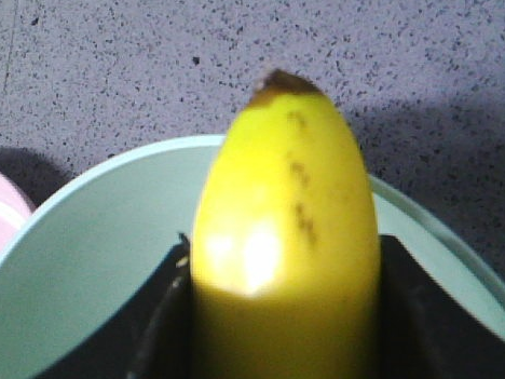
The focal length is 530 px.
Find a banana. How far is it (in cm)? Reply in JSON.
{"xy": [285, 244], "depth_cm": 8.9}
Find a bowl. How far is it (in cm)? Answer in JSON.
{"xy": [91, 244], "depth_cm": 19.8}
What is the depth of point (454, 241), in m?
0.125
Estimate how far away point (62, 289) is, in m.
0.207
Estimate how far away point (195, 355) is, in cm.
9.7
